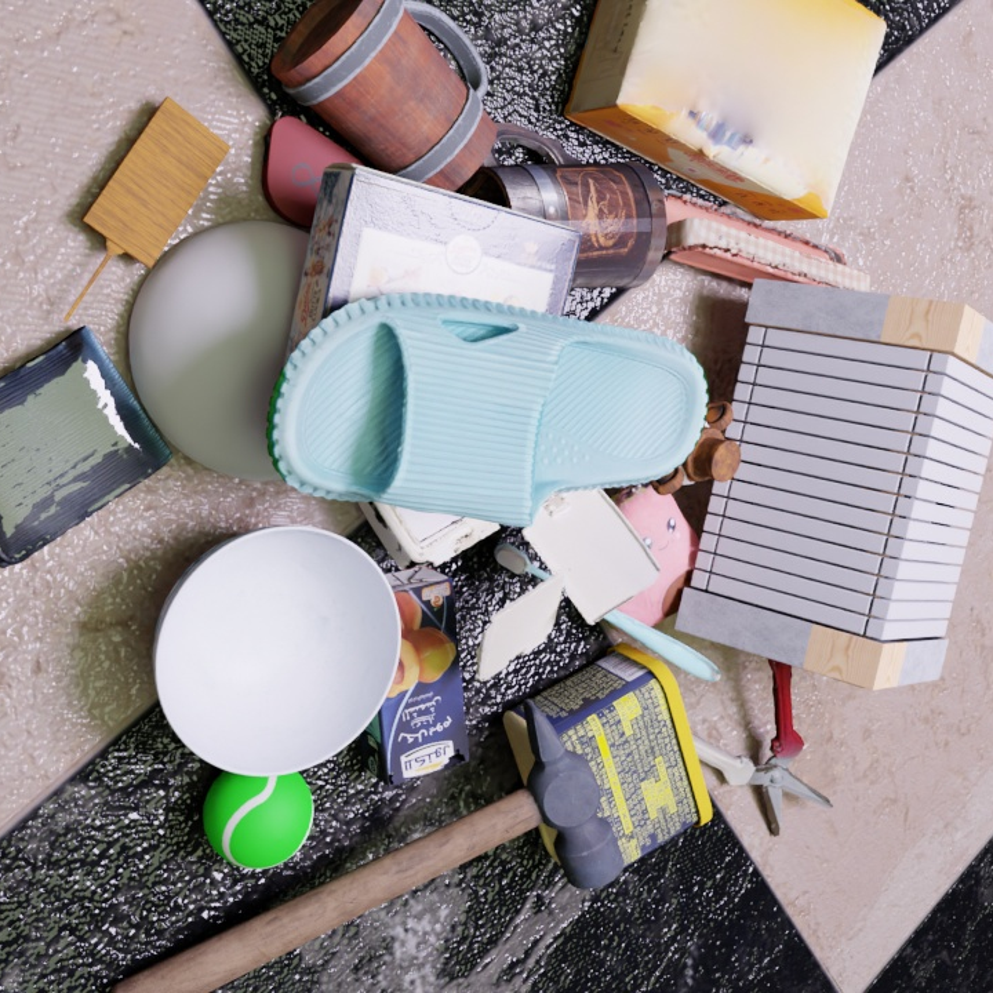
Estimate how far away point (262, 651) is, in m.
0.70
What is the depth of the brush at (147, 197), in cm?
68.7
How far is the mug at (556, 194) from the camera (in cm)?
79.3
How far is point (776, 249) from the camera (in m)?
0.87
